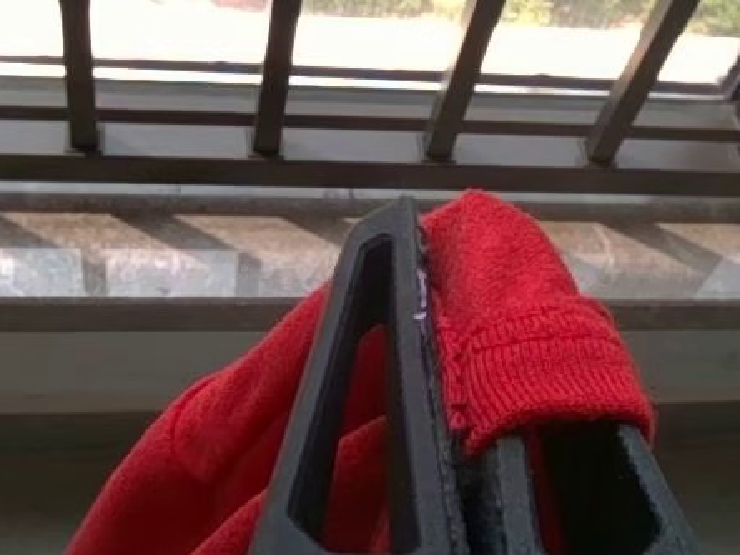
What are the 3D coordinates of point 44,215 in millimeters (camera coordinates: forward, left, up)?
(832, 253, 48)

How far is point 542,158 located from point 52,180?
14.70 inches

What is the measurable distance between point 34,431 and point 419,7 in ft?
1.620

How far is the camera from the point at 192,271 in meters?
0.832

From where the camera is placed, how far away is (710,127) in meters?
0.901

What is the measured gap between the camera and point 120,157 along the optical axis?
78.0 centimetres

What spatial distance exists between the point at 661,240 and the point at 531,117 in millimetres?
180

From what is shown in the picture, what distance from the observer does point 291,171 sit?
80.9cm

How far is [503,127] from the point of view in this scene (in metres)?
0.858

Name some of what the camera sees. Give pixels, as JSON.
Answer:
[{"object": "cloth", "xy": [541, 333]}]

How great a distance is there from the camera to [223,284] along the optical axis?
0.831 m

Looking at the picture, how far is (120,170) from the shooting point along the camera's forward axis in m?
0.788

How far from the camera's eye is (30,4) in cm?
73.4

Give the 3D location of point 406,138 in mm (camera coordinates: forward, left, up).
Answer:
(832, -28, 106)

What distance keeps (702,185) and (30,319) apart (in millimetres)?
544
